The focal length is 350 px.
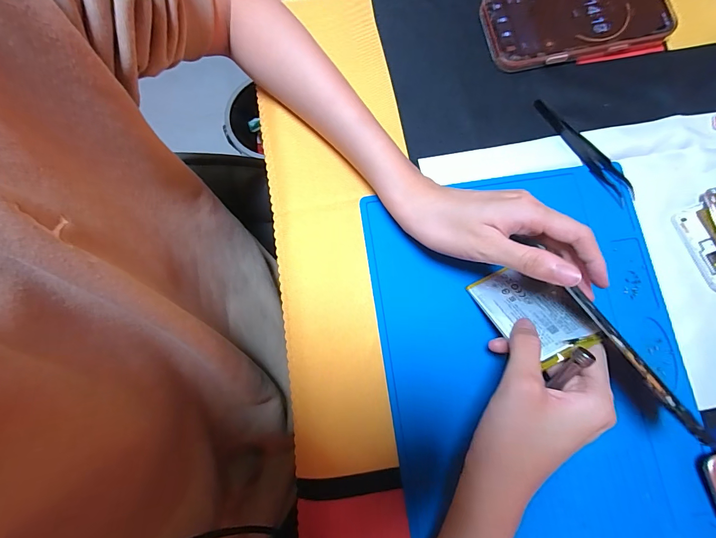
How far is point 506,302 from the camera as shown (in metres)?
0.262

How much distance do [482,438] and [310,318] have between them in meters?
0.149

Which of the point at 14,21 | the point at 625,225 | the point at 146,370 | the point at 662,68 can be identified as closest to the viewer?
the point at 14,21

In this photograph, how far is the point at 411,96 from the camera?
325 millimetres

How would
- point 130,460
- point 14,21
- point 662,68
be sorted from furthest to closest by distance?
point 662,68 > point 130,460 > point 14,21

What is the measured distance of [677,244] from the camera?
0.289 m

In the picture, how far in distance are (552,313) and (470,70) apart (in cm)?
23.7

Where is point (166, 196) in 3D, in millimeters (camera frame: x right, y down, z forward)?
(-159, -60, 288)

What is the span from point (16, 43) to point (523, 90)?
0.354 metres

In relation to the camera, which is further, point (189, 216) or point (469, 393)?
point (189, 216)

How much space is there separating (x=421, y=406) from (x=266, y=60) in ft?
0.987

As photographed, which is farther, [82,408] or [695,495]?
[695,495]

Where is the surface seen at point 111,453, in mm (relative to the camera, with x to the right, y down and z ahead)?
(-140, 104, 196)

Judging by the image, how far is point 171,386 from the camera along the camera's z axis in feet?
0.894

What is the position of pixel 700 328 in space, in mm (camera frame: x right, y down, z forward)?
(277, 48, 279)

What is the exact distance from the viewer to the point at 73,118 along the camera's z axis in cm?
20.5

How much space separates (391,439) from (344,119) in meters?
0.244

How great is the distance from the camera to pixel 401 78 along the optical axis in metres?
0.330

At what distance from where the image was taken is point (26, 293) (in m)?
0.173

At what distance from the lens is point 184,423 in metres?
0.289

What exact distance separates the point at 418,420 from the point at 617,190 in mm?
254

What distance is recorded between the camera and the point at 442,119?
1.039 feet

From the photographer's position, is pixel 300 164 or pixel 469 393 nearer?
pixel 469 393
